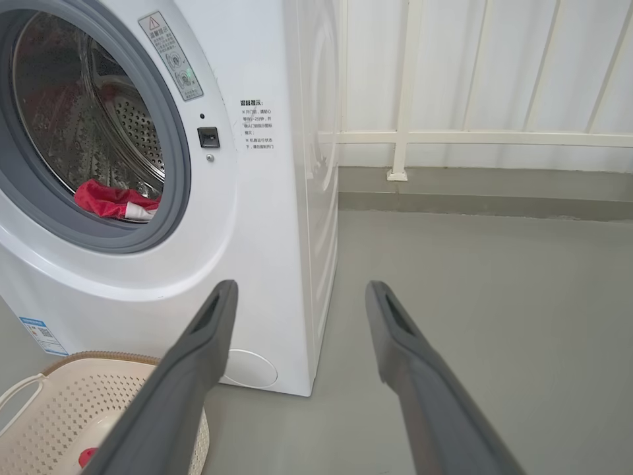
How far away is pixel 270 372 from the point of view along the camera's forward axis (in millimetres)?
498

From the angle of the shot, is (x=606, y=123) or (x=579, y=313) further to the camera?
(x=606, y=123)

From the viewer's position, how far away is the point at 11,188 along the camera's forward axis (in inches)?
15.90

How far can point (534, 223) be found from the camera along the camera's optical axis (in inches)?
37.96

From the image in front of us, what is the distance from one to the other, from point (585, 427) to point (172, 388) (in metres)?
0.656

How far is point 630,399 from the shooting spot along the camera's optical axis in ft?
1.715

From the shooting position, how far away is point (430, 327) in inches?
26.16

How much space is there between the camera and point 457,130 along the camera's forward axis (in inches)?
40.87

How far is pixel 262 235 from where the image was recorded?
1.181ft

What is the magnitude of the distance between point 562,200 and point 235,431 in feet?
3.354

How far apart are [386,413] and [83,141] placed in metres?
0.711

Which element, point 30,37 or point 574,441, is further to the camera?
point 574,441

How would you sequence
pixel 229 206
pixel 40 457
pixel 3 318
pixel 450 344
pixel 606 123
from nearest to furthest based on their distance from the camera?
pixel 229 206, pixel 40 457, pixel 450 344, pixel 3 318, pixel 606 123

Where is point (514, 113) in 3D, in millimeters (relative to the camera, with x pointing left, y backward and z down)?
(-595, -1020, -375)

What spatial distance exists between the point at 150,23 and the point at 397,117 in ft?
2.909

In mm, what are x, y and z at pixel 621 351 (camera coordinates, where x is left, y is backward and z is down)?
(-538, -597, 202)

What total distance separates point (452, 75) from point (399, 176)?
325mm

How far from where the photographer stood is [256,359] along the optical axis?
1.597ft

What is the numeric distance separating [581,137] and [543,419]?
85.6 cm

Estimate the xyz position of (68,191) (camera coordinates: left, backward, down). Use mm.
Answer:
(393, -478, -72)

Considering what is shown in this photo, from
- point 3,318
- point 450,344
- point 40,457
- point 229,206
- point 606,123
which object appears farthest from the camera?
point 606,123

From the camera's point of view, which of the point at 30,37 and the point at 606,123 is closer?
the point at 30,37

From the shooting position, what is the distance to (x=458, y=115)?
1044mm
